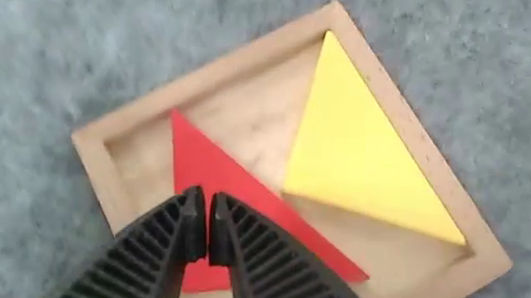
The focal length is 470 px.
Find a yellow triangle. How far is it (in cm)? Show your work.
Location: (356, 151)
Edge pixels: (304, 196), (398, 136)
Size in pixels = √((398 - 304)² + (196 - 136)²) = 112 px
Real size ≈ 4.3 cm
Depth = focal length × real size / size in pixels = 470 × 4.3 / 112 = 18.0 cm
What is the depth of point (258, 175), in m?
0.183
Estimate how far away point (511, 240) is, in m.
0.177
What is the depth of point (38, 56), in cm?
20.2
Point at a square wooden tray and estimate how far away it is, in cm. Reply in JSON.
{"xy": [98, 151], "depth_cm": 18.4}
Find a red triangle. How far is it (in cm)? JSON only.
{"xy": [203, 157], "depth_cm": 18.3}
